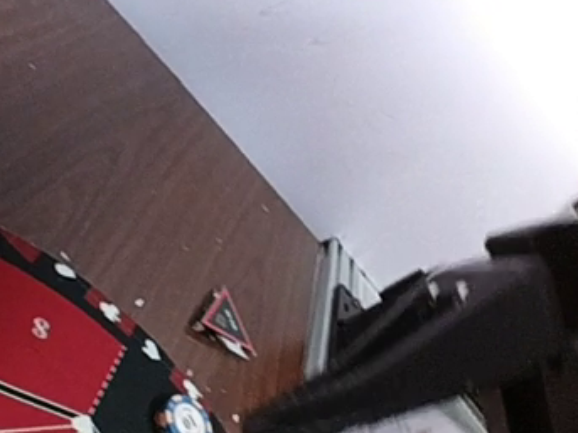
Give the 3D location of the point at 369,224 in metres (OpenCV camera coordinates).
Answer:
(0.116, 0.012, 0.809)

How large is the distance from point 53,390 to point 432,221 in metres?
0.613

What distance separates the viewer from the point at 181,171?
57.5 cm

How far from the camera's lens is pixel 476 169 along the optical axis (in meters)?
0.756

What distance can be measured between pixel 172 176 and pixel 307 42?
0.931 ft

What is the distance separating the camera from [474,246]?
0.801 metres

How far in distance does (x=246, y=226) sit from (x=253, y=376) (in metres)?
0.202

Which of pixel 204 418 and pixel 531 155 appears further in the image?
pixel 531 155

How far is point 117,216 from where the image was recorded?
17.38 inches

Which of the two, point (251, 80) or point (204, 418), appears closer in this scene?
point (204, 418)

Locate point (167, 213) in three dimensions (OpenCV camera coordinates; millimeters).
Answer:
(-110, -3, 507)

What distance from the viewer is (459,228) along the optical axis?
0.794 metres

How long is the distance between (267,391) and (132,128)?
0.921 feet

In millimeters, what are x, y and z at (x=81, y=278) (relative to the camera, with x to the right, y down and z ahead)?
(-141, 42, 366)

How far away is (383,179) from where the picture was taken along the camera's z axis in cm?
78.0

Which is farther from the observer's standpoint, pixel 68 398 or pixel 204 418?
pixel 204 418

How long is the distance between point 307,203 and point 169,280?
0.380 meters

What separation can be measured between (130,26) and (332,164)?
328 millimetres

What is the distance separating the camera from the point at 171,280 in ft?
1.493

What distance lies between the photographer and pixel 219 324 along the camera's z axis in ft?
1.505

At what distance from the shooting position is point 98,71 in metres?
0.547

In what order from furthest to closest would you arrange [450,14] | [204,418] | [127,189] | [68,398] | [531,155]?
[531,155], [450,14], [127,189], [204,418], [68,398]

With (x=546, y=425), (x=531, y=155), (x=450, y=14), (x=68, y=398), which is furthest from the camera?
(x=531, y=155)
